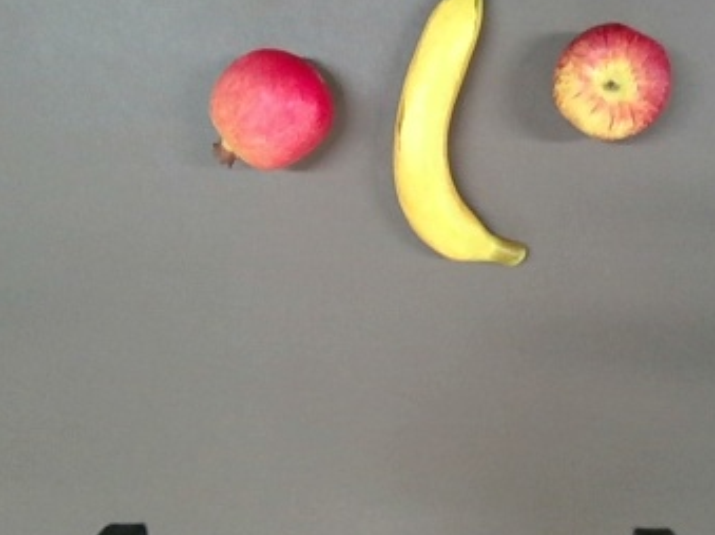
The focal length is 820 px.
Placing cropped thumbnails of the banana at x=431, y=201 and the apple at x=610, y=78 side by side in their original left-to-right order, which would be at the left end, the apple at x=610, y=78 or the banana at x=431, y=201?
A: the apple B: the banana
Answer: B
If the apple at x=610, y=78 and the banana at x=431, y=201 traded places in a tray, with the apple at x=610, y=78 moving to where the banana at x=431, y=201 is, which way in the image would the apple at x=610, y=78 move, right or left?
A: right B: left
Answer: B
